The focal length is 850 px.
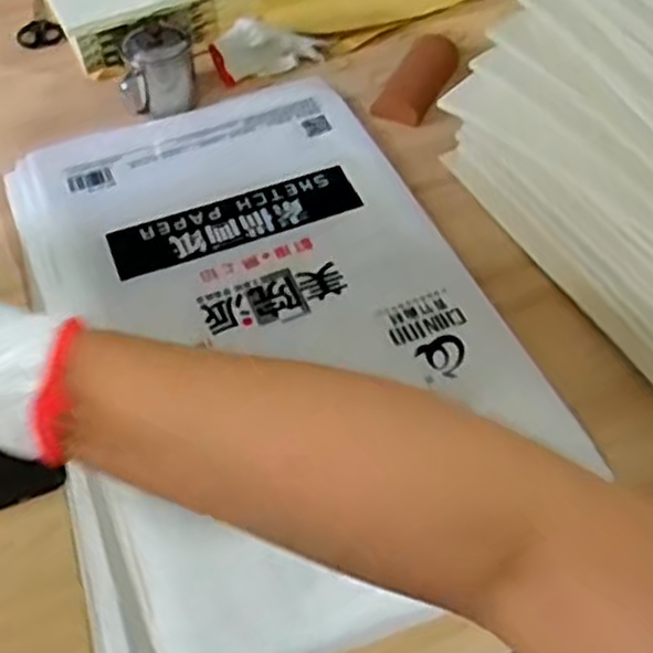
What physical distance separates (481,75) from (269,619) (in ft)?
1.840

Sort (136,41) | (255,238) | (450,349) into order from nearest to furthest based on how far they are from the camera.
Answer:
(450,349) → (255,238) → (136,41)

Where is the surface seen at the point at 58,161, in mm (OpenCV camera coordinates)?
(-328, -201, 1011)

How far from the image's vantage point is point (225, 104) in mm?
1092

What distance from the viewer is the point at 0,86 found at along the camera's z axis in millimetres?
1179

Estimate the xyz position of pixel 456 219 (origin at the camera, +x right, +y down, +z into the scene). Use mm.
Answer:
(151, -125, 985)

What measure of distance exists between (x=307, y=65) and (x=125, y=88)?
25.0cm

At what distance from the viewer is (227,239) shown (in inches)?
36.57

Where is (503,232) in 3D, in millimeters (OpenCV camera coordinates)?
(195, -105, 945)

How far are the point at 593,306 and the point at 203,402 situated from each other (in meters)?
0.616

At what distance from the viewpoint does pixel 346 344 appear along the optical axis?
84.6cm

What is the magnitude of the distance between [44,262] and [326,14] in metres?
0.610

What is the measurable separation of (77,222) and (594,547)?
0.764 meters

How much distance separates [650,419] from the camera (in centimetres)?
84.9

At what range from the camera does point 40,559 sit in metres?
0.724

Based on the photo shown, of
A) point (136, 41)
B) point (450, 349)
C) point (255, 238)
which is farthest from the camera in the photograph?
point (136, 41)

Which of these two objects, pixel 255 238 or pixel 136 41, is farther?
pixel 136 41

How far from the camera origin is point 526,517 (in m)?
0.311

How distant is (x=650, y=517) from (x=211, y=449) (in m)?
0.160

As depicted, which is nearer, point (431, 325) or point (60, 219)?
point (431, 325)

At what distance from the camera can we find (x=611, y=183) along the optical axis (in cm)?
75.3

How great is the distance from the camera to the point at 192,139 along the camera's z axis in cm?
103.2
